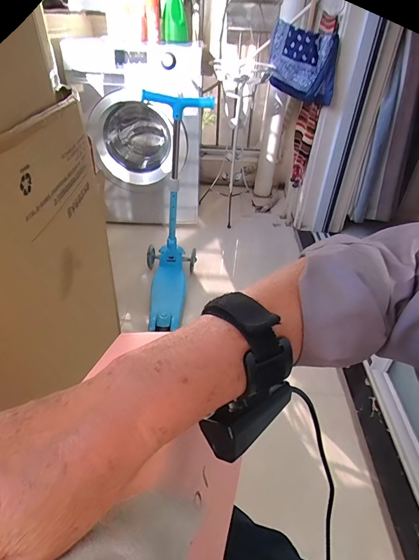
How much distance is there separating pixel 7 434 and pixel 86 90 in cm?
163.5

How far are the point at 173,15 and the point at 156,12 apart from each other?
0.265ft

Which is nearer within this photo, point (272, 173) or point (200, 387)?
point (200, 387)

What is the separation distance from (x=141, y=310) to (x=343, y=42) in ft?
5.303

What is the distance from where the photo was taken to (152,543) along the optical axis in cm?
18.8

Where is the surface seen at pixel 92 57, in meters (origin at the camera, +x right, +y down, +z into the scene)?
(-0.490, -0.928, 1.450)

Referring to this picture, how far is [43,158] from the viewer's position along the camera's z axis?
16.83 inches

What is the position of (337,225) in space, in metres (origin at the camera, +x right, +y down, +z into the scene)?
(0.646, -0.275, 1.755)

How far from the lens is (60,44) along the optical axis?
1.418m

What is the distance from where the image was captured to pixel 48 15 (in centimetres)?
167.2

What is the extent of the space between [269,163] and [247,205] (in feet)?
0.937

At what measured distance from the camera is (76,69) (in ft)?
4.741

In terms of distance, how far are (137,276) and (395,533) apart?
1.597 m

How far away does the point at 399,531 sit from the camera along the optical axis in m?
0.792

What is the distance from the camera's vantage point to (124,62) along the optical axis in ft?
4.600

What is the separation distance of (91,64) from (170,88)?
34.0 centimetres

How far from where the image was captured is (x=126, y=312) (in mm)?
2114

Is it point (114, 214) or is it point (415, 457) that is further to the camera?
point (114, 214)

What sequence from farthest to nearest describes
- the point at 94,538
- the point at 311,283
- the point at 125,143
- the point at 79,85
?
the point at 125,143 > the point at 79,85 > the point at 311,283 > the point at 94,538

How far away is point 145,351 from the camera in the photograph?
203 millimetres

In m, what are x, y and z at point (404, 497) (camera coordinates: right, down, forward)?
(0.478, 0.531, 0.849)

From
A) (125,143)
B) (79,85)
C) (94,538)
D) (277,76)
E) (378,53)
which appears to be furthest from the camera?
(125,143)

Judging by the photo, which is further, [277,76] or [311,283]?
[277,76]
